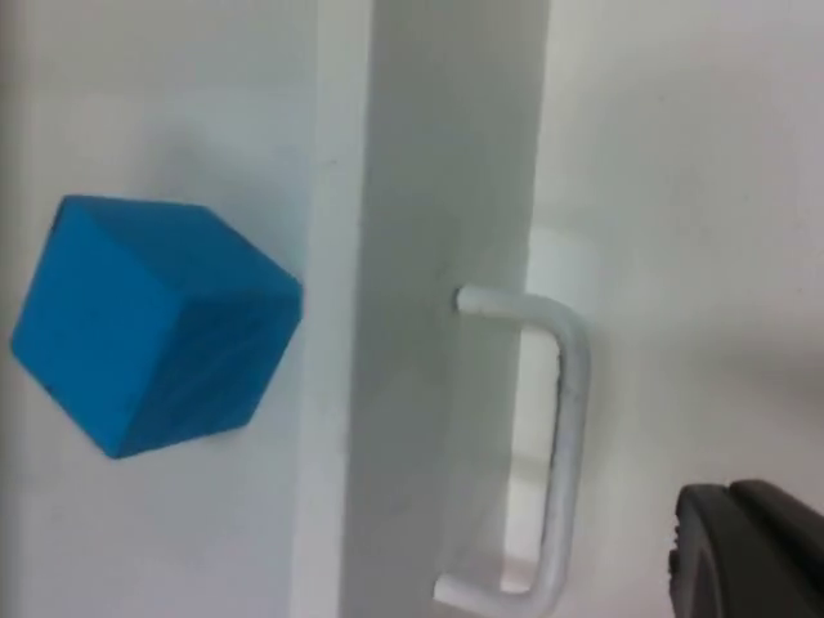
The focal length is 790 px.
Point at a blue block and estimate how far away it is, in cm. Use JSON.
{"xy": [148, 328], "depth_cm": 18.8}
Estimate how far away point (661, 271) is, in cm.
17.7
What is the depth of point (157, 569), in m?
0.276
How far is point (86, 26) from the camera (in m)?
0.276
